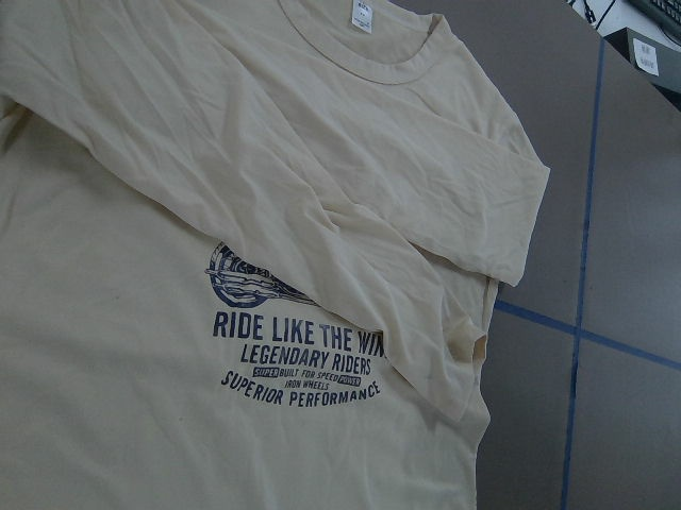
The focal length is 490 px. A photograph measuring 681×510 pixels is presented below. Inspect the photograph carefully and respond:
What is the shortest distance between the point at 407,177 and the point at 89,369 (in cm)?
28.7

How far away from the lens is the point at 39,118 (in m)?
0.280

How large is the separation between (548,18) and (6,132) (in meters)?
0.582

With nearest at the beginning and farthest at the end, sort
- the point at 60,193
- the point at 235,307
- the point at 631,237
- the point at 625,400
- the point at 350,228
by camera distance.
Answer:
the point at 60,193
the point at 235,307
the point at 350,228
the point at 625,400
the point at 631,237

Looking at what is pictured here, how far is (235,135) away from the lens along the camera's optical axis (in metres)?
0.346

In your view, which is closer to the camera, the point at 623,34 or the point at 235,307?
the point at 235,307

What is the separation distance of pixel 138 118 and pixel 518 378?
0.422 m

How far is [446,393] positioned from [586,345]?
0.262 meters

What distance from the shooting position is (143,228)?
30.4cm

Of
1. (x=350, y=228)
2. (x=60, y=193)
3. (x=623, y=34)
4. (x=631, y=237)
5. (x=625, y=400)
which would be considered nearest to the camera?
(x=60, y=193)

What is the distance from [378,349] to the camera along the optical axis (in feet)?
1.311

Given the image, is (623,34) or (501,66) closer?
(501,66)

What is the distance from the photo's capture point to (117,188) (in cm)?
29.8

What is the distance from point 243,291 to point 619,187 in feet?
1.818

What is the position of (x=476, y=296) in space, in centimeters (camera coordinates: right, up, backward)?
(13.0, -3.8, -47.6)

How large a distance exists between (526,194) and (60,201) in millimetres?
432

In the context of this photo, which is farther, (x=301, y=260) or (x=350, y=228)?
(x=350, y=228)

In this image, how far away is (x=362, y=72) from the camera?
0.418 m

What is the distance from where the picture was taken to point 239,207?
0.339m

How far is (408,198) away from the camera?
43.3 centimetres

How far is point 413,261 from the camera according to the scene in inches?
16.87

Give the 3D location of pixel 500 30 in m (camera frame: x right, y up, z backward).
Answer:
(0.173, 0.247, -0.535)

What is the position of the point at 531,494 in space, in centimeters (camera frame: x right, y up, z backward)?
(19.3, -24.1, -50.2)
